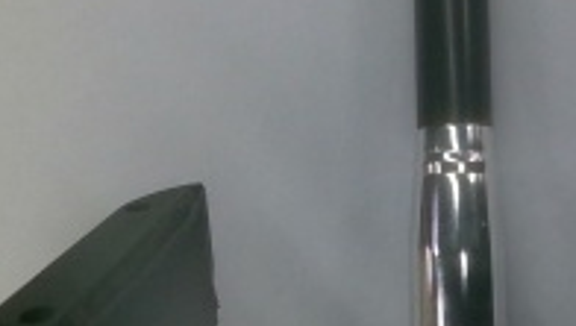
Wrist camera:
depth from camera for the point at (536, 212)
It's roughly 13.9 centimetres from the lens.
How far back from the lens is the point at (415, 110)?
Around 15.0 centimetres.
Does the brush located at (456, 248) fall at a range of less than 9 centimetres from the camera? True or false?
False
